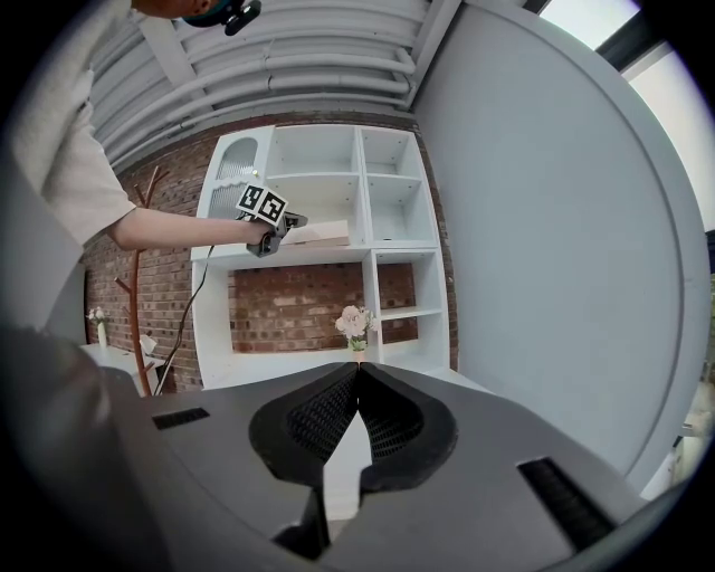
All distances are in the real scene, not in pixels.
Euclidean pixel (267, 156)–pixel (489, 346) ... 140.7 cm
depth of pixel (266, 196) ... 31.4 cm
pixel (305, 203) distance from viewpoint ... 81.1 cm
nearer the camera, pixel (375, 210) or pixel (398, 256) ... pixel (398, 256)
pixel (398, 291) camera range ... 93.5 cm
